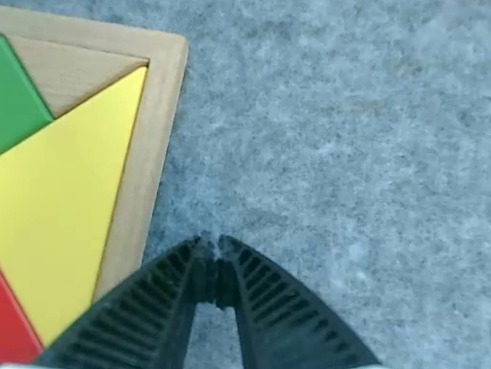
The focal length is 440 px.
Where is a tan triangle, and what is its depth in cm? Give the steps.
Position in the image: (68, 74)
Edges: (66, 111), (77, 47)
Span in the image = sqrt((77 - 66)**2 + (111 - 47)**2) = 65 px
Physical span ~ 2.1 cm
Distance = focal length * physical span / span in the image = 440 * 2.1 / 65 = 14.2 cm
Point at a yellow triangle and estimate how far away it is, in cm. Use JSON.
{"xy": [40, 203], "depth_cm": 13.1}
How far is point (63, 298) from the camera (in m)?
0.126
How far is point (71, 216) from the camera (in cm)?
13.0
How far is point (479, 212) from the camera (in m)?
0.138
